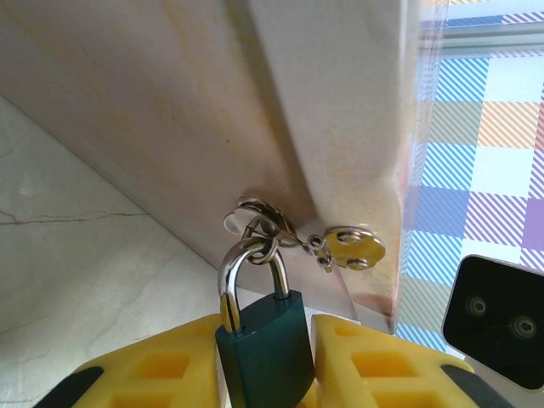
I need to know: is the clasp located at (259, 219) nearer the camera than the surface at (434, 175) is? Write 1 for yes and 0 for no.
1

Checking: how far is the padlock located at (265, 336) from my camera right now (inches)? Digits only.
3.0

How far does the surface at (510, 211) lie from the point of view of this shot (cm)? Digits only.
58.6

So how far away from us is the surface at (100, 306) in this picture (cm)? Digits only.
10.9

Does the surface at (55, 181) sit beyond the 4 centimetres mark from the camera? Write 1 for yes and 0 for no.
1

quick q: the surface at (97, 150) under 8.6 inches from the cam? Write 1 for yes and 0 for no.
1

